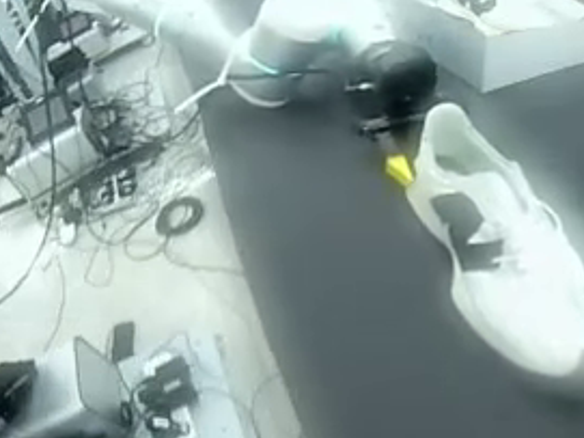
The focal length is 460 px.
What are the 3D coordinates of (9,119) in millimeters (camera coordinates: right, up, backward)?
(-2157, 874, -2977)

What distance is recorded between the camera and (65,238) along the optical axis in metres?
1.853

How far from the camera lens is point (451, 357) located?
1.255ft

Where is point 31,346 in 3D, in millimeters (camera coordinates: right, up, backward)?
(-1029, -432, -1517)

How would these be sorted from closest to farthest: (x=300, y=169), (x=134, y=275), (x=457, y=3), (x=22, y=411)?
(x=300, y=169), (x=457, y=3), (x=22, y=411), (x=134, y=275)

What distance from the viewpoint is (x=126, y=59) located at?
299.6 cm

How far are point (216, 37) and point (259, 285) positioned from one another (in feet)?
1.285

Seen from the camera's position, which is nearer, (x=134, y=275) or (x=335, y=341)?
(x=335, y=341)

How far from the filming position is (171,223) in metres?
1.734

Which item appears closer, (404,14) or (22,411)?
(404,14)

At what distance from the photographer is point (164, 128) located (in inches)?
83.67

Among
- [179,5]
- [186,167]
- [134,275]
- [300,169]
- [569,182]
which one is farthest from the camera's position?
[186,167]

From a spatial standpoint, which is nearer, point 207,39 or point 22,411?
point 207,39

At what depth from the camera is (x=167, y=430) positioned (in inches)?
40.83

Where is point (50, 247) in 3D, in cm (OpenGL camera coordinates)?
(-110.0, -7.4, -187.2)

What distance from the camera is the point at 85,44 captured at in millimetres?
2860

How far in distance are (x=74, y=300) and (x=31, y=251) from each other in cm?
51.7

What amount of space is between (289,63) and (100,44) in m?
2.913

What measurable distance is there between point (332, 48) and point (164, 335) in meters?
1.062

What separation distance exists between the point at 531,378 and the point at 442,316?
0.105 m

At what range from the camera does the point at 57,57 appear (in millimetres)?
2157

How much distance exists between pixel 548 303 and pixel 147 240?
158.2 centimetres

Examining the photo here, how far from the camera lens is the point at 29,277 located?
1.789 metres
